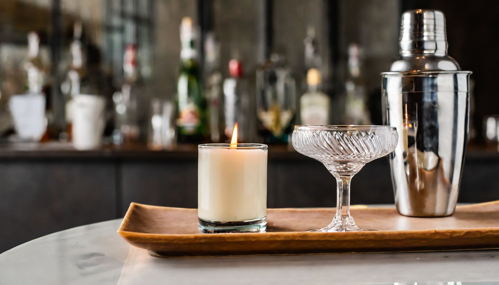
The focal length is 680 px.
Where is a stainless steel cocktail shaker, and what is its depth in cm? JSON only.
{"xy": [426, 117], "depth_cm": 80.0}
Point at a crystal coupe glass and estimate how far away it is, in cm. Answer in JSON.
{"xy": [344, 158], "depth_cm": 73.8}
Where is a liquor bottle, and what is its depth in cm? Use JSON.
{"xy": [189, 90], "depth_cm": 165.2}
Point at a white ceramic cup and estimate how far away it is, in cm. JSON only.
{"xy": [88, 121], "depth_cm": 147.2}
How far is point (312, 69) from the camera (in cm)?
163.2
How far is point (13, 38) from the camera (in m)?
1.679
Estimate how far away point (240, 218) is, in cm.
73.1
